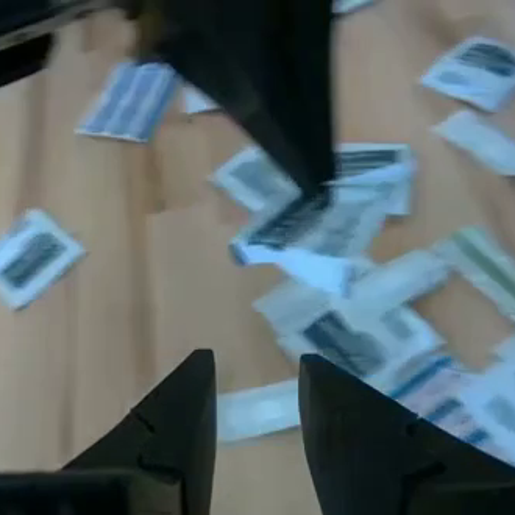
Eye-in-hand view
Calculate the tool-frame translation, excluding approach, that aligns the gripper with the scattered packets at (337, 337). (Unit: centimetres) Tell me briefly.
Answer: Go 4.6 centimeters right and 4.8 centimeters down.
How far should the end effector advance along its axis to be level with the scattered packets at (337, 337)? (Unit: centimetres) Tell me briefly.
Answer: Still 11.7 centimeters.
